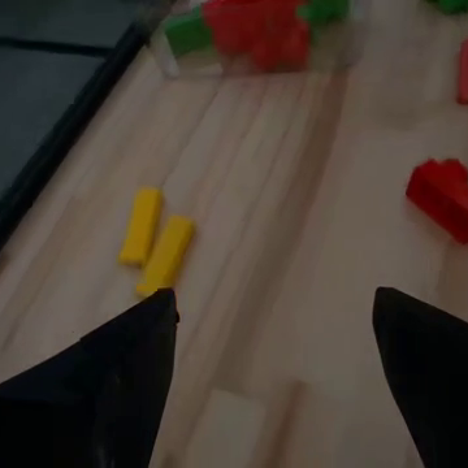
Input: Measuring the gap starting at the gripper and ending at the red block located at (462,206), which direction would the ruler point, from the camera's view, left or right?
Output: right
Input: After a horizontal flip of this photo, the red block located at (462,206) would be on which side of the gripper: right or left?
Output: left
